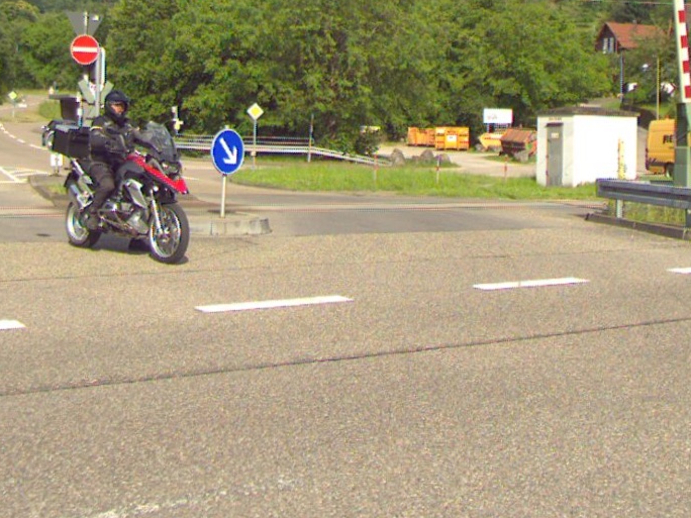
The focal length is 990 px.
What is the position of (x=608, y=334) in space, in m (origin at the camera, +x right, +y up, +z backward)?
(1.89, -0.51, -7.58)

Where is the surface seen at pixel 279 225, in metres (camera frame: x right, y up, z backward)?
(-0.94, 0.45, -13.89)

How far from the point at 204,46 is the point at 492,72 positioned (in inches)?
1075

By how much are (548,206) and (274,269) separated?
997 centimetres

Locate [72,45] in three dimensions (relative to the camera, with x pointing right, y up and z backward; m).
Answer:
(-5.85, 4.34, -20.50)

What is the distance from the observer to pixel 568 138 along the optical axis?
3214 centimetres

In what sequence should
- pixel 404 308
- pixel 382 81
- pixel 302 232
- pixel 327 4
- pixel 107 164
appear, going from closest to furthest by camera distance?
pixel 404 308 → pixel 107 164 → pixel 302 232 → pixel 327 4 → pixel 382 81

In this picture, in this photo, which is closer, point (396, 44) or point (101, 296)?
point (101, 296)

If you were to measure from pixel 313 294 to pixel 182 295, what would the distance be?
112 centimetres

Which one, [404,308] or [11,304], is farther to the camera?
[404,308]

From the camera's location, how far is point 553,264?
11.2m

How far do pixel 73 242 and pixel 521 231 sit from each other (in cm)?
635

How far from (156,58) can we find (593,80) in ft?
115

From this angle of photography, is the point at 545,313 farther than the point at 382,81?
No

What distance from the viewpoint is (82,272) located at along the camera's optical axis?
9.22 metres

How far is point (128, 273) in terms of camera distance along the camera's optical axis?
9.34 m

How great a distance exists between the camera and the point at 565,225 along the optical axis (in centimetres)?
1534

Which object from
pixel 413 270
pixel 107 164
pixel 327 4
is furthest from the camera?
pixel 327 4

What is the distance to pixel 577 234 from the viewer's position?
1414 centimetres

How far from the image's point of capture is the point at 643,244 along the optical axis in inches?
517

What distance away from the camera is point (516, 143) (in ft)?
202

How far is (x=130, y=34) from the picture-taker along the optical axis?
70.7 meters

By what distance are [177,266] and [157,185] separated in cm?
119
